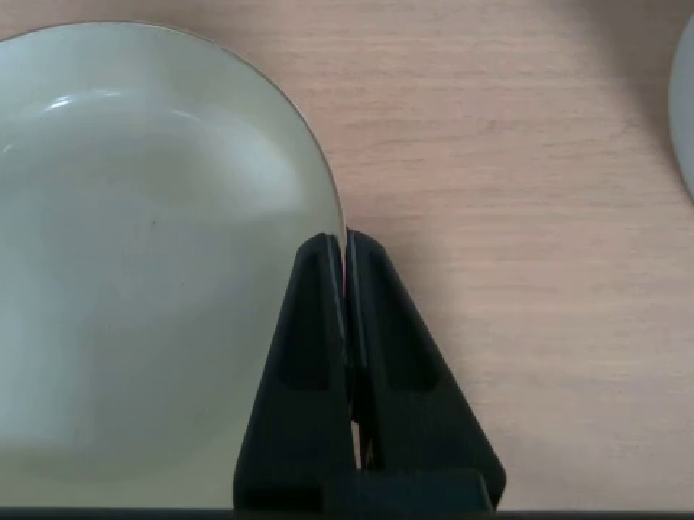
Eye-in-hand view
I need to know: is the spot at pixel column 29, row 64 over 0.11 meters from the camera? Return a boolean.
True

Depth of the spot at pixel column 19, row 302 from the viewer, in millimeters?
147 millimeters

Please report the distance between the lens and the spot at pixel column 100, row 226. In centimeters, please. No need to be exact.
15 centimeters

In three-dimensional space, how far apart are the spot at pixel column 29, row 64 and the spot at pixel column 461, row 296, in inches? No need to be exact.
6 inches

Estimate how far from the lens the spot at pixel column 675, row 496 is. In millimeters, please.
138 millimeters

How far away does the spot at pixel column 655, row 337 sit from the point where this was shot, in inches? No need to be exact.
6 inches

